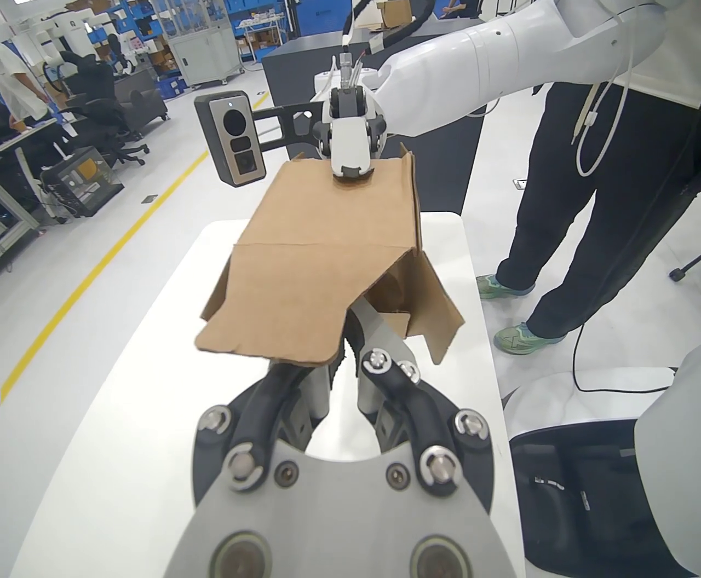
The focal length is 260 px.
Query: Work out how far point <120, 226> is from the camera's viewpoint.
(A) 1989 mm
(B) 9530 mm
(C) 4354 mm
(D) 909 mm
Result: A
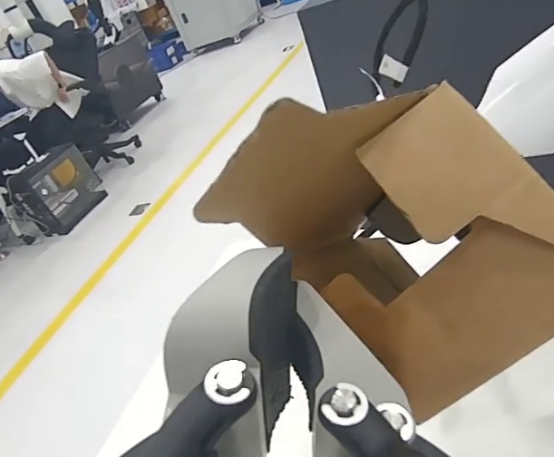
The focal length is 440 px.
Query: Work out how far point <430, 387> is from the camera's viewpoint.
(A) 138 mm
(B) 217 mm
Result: A
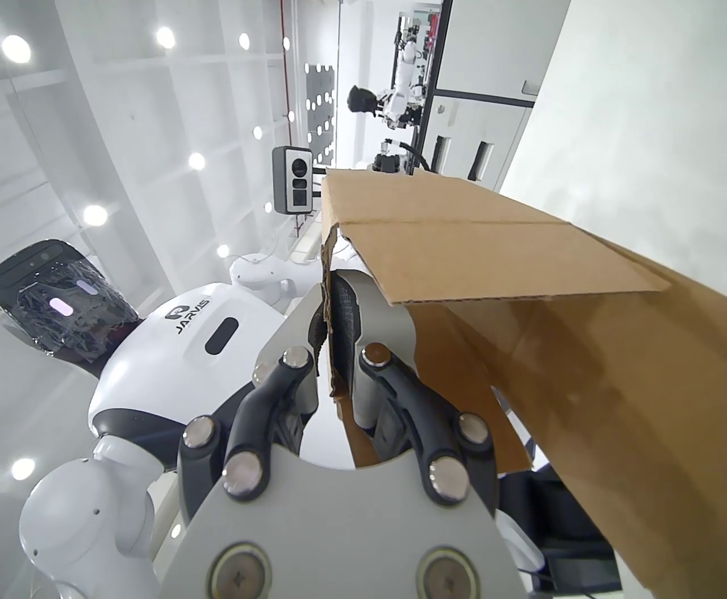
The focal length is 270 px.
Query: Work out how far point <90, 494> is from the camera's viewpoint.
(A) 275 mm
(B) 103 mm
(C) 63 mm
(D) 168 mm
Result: A
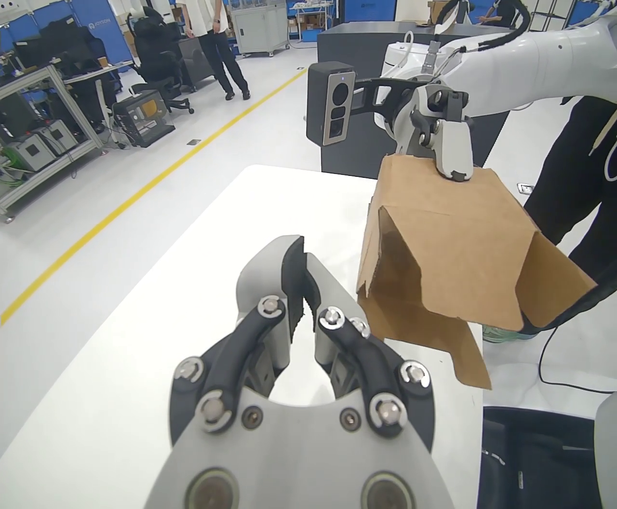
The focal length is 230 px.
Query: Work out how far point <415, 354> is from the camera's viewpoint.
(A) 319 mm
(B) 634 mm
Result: A
